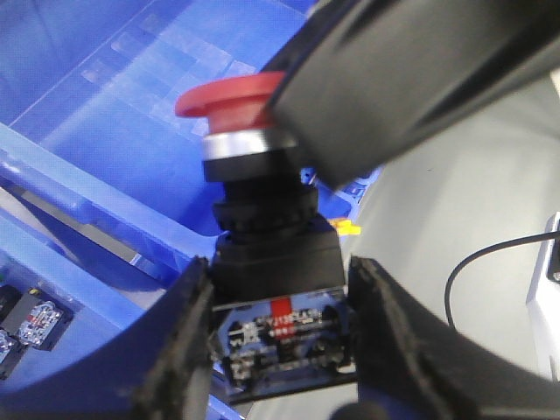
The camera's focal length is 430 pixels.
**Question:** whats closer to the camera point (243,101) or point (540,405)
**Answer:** Point (540,405).

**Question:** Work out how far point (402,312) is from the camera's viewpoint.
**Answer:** About 83 mm.

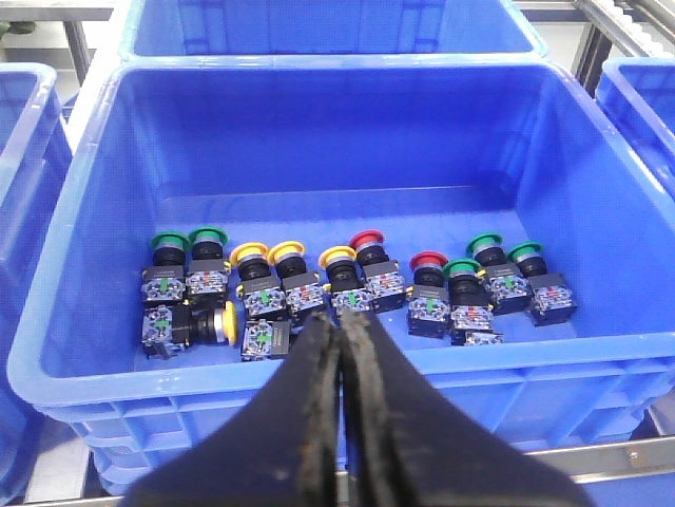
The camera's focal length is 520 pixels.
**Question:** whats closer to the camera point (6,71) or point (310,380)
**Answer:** Point (310,380).

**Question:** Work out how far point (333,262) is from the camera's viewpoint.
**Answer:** About 492 mm.

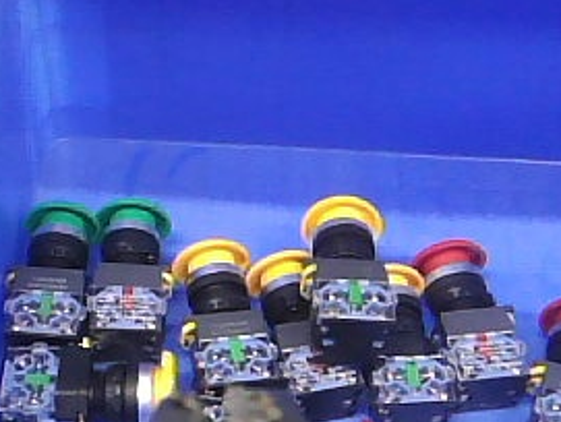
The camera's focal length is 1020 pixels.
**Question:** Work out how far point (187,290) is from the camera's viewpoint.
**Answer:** About 475 mm.

